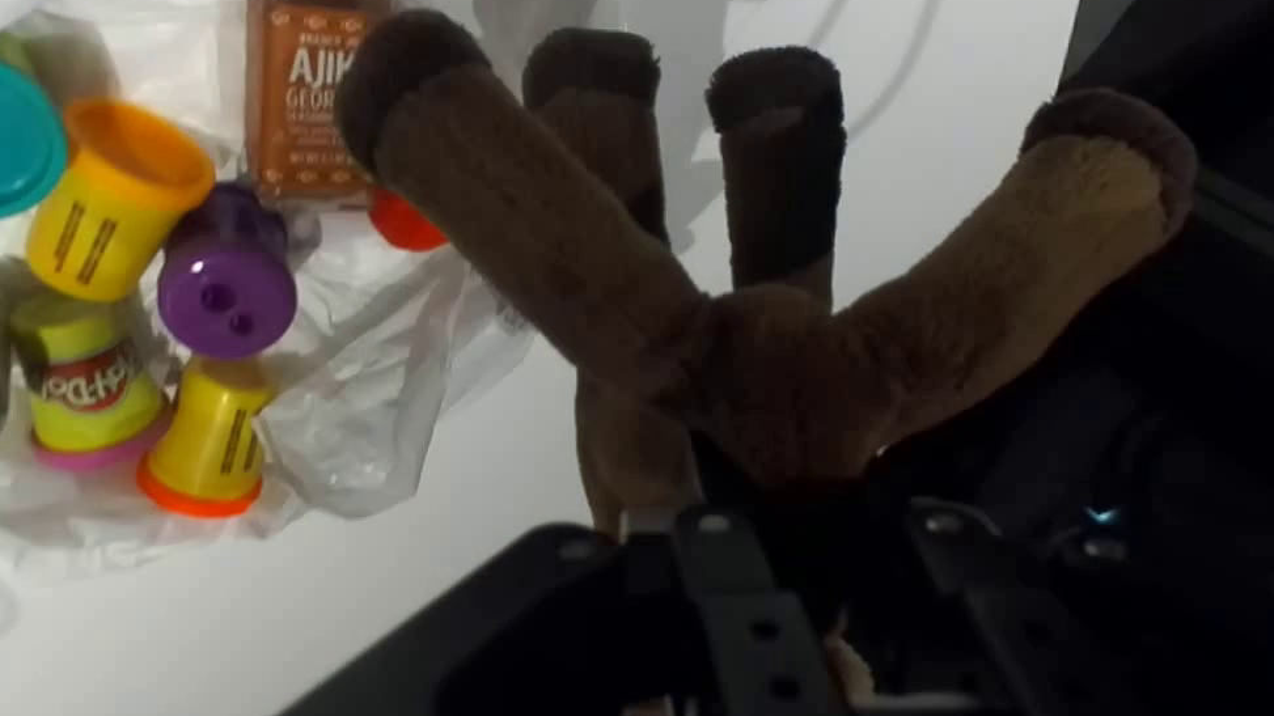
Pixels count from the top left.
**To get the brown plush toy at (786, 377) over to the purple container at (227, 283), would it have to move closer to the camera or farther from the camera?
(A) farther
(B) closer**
(A)

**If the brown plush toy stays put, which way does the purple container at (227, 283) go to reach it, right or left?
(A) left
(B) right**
(B)

